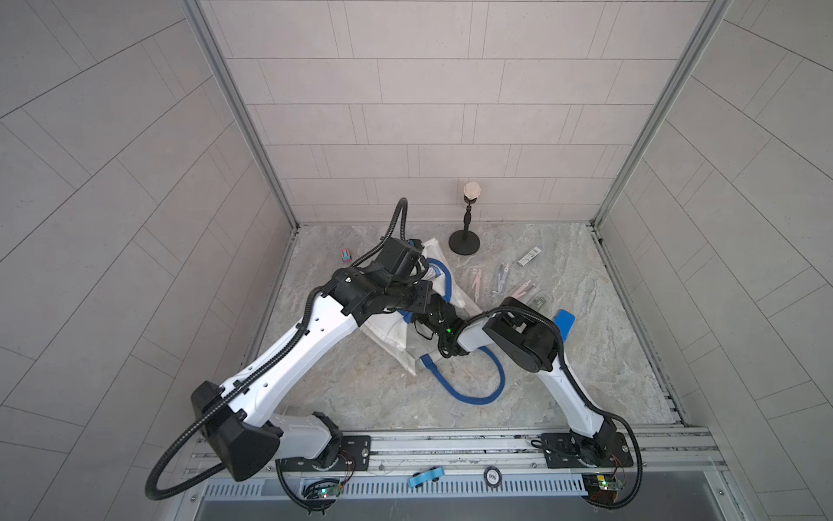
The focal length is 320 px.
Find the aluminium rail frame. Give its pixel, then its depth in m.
(677, 454), 0.745 m
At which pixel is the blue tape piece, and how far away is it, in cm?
(437, 472), 69.5 cm
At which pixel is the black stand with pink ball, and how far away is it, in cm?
(465, 241), 115.2 cm
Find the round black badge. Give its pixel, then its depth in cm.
(492, 475), 71.3 cm
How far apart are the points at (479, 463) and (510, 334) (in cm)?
35.9
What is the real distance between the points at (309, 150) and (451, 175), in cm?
47.3
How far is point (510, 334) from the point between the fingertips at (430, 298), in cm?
20.4
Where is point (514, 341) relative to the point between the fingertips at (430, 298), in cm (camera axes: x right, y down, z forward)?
15.5, 5.8, -13.9
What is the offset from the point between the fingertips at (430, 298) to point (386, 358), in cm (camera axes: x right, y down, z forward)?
-12.3, 19.1, 16.0
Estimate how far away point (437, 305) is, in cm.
78.1
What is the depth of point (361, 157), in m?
1.046
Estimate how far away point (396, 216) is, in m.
0.551
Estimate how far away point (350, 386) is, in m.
0.841
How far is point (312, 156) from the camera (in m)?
1.040
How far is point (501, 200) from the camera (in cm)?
118.0
